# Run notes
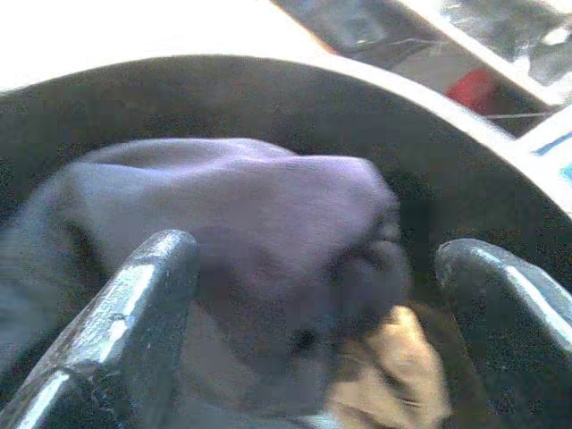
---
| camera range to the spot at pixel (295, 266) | 11 centimetres. |
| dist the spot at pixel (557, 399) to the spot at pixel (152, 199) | 12 centimetres. |
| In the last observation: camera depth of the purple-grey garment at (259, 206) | 11 centimetres. |
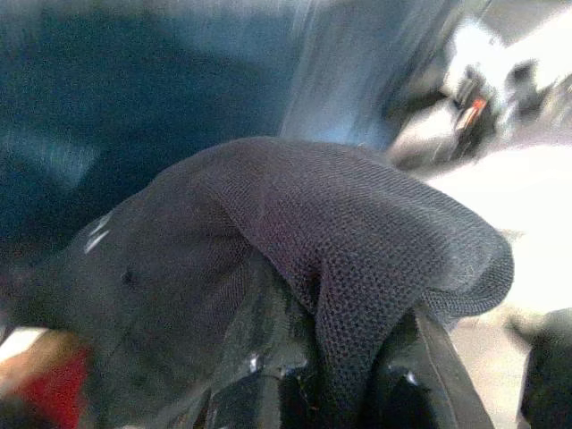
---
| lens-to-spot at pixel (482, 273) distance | 8 centimetres. |
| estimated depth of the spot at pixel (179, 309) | 12 centimetres. |
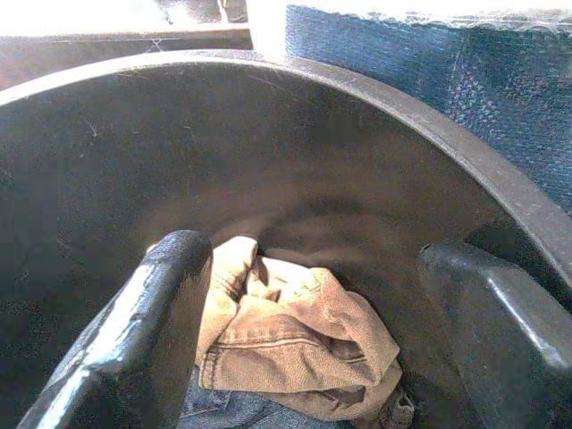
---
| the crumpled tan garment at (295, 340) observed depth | 20 centimetres. |
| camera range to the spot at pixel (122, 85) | 15 centimetres. |
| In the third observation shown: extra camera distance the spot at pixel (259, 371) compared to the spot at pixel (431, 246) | 10 centimetres. |
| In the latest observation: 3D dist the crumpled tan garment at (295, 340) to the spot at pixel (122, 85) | 15 centimetres. |
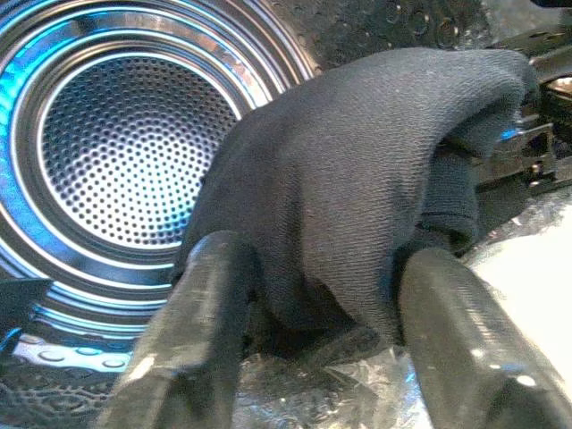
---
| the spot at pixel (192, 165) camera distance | 61 centimetres. |
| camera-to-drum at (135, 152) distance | 58 centimetres. |
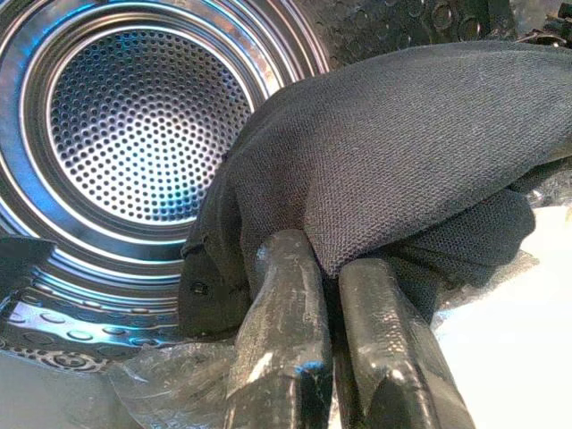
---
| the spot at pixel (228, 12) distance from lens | 58 centimetres. |
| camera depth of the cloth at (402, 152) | 9 centimetres. |
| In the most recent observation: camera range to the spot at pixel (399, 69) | 11 centimetres. |
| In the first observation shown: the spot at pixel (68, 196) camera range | 13 centimetres. |
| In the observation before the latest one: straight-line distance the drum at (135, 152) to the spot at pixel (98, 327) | 26 centimetres. |
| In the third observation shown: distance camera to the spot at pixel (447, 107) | 18 centimetres. |
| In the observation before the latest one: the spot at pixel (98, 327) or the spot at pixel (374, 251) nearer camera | The spot at pixel (374, 251). |
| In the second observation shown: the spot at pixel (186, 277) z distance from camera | 12 centimetres. |
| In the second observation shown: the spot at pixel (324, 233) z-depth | 6 centimetres. |
